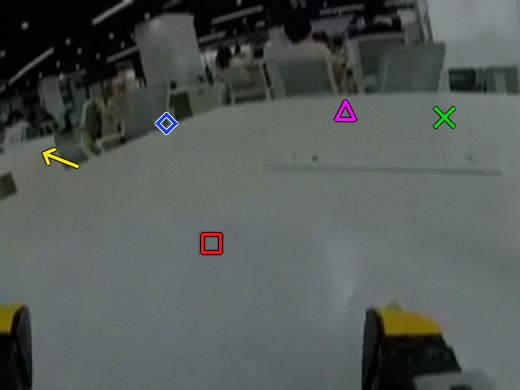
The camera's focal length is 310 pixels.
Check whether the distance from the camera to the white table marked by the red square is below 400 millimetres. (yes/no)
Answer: yes
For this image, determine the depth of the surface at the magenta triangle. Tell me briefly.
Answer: Approximately 659 millimetres.
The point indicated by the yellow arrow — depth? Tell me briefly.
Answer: About 1611 millimetres from the camera.
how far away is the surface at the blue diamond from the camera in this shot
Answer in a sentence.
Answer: It's 2111 millimetres away.
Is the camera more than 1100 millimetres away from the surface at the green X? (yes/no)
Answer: no
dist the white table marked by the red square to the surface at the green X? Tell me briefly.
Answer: Somewhere around 489 millimetres.
